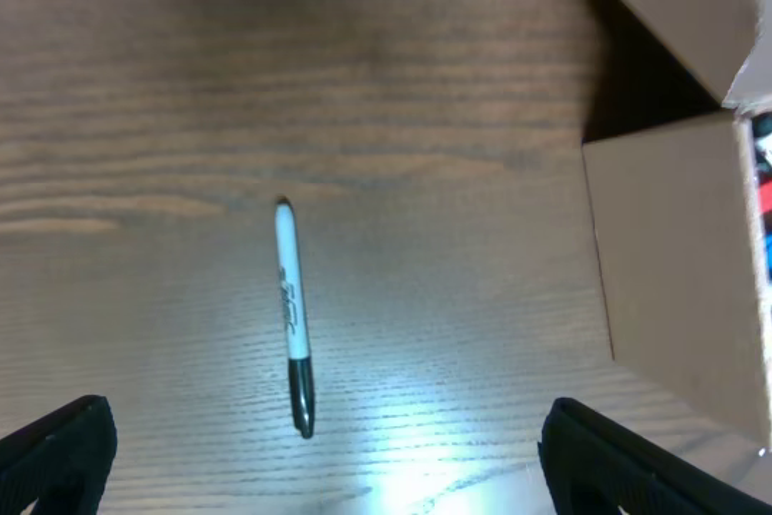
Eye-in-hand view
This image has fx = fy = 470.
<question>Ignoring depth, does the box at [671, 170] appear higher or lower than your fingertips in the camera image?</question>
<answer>higher</answer>
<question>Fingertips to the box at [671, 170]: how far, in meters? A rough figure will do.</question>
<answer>0.20 m</answer>
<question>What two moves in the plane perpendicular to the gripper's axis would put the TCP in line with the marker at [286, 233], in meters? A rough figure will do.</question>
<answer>left by 0.02 m, down by 0.03 m</answer>
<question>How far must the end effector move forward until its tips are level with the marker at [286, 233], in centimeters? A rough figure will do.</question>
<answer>17 cm</answer>
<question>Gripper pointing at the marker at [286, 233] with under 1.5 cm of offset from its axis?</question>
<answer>no</answer>
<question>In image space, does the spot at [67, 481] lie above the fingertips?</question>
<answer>no</answer>
